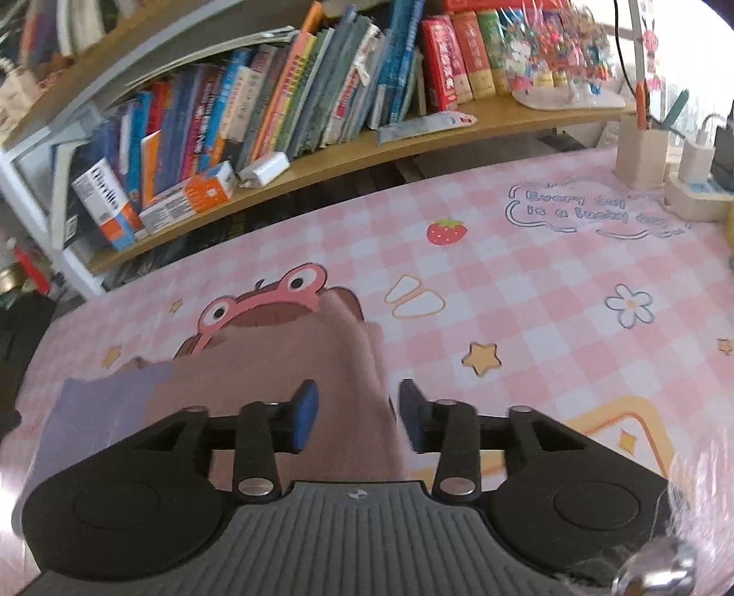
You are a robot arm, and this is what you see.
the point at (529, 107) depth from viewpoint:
15 in.
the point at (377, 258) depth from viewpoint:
12 in.
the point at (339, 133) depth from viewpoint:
17 in.
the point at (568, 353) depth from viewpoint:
7 in.
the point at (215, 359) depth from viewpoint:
10 in.
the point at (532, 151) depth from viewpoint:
19 in.
